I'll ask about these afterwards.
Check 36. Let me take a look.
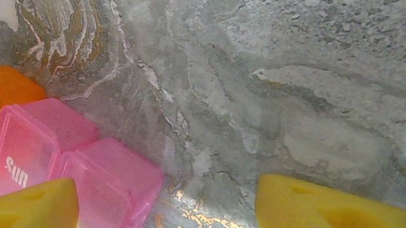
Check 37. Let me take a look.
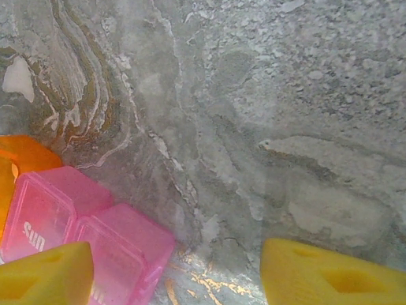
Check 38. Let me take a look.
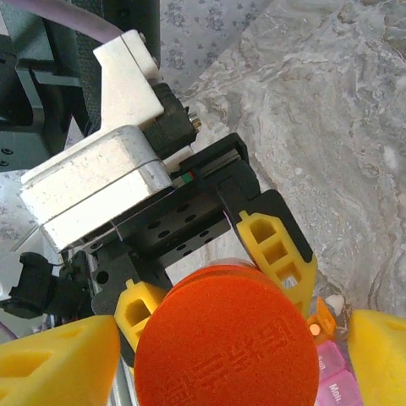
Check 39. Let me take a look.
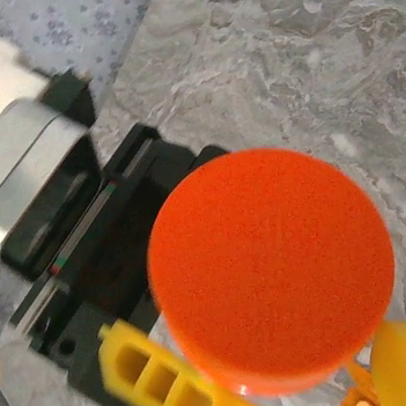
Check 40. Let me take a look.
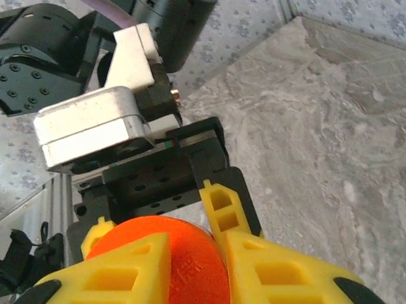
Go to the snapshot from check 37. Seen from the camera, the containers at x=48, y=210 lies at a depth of 4 in.
